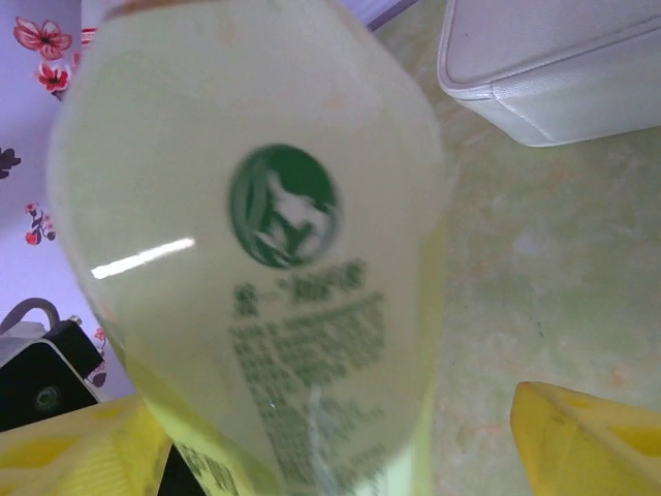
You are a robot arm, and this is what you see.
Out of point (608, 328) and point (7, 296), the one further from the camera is point (7, 296).
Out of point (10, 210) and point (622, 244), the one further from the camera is point (10, 210).
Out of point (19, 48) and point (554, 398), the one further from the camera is point (19, 48).
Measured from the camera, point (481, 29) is 26 centimetres away.
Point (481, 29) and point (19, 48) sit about 65 centimetres from each other.
